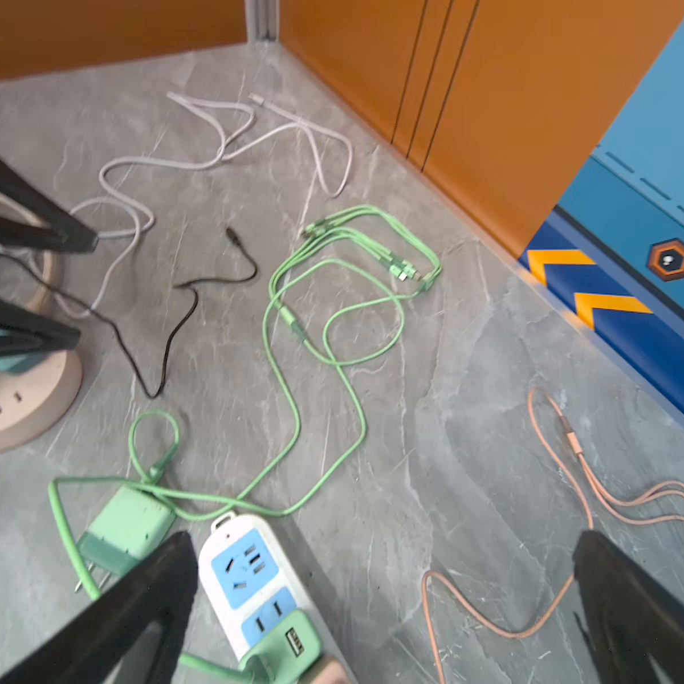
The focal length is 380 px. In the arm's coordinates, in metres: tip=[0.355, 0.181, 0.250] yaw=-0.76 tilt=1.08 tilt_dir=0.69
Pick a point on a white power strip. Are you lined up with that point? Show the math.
White power strip: at (241, 568)
Going straight down, the gripper lands at: (316, 595)
Offset right in the image ~ -0.054 m
Offset up in the image ~ 0.013 m
Image right, in the arm's axes = (cos(yaw), sin(yaw)) = (cos(-0.76), sin(-0.76)) = (0.725, -0.689)
Image up, in the arm's axes = (-sin(yaw), cos(yaw)) = (0.689, 0.725)
Move = offset right * image right + offset up * image up = -0.054 * (0.725, -0.689) + 0.013 * (0.689, 0.725) = (-0.030, 0.047) m
New position = tip + move = (0.355, 0.181) + (-0.030, 0.047) = (0.325, 0.228) m
Distance to move = sqrt((-0.030)**2 + 0.047**2) = 0.056 m
Lined up (within 0.02 m)? 0.056 >= 0.02, so no
